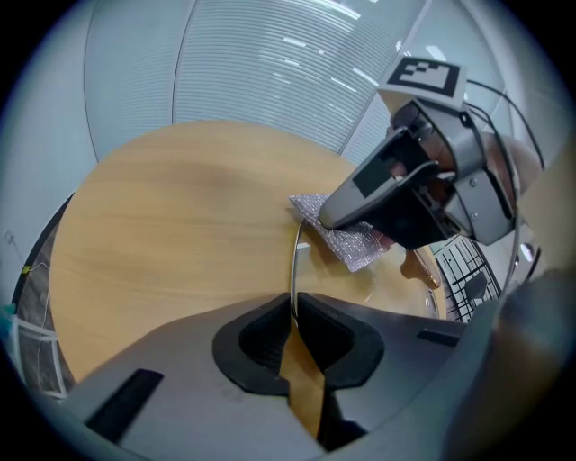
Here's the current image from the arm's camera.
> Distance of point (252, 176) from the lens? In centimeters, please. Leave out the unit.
22.3
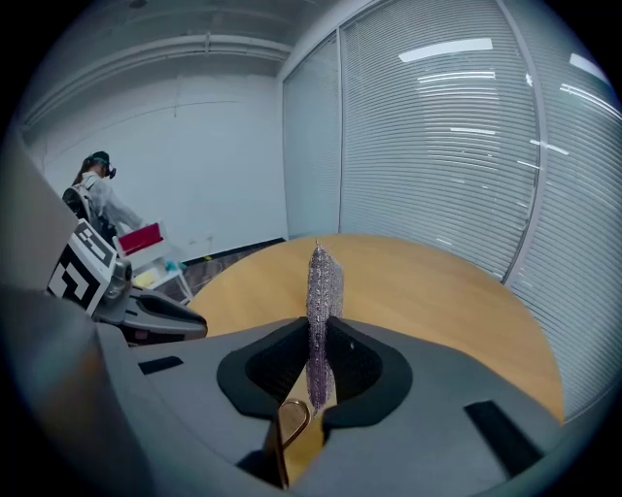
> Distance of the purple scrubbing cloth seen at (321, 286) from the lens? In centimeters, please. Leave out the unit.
10.2
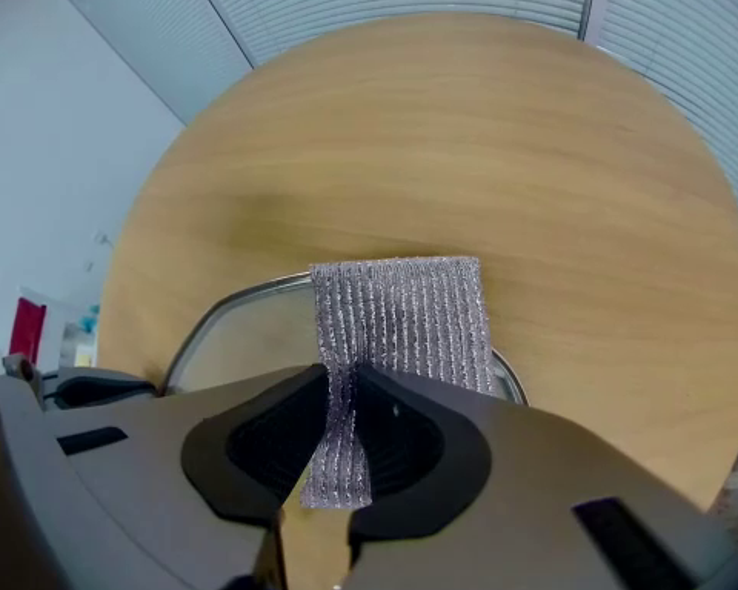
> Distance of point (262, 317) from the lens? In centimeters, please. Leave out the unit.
17.2
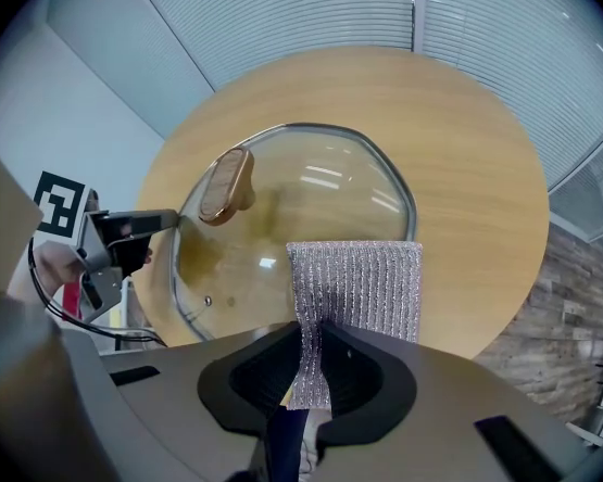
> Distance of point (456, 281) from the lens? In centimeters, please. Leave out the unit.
10.2
